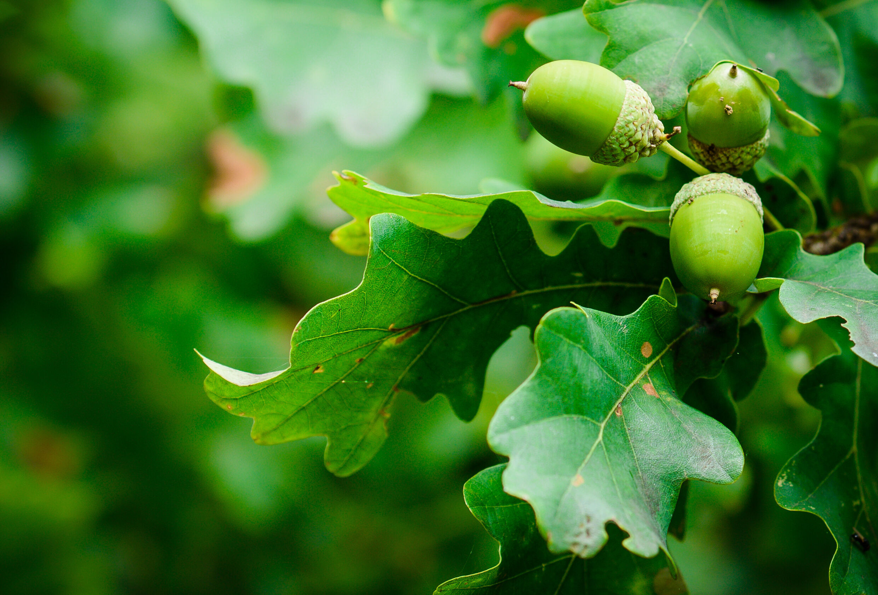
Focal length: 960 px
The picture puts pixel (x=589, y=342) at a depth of 16 cm.
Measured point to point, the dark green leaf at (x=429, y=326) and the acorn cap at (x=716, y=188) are 6 cm apart.
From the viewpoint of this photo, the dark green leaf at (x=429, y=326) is 19 cm away.
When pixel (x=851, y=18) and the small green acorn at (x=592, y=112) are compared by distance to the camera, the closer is the small green acorn at (x=592, y=112).
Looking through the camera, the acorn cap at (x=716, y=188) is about 17 cm away.
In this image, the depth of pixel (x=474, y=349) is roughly 20 cm.
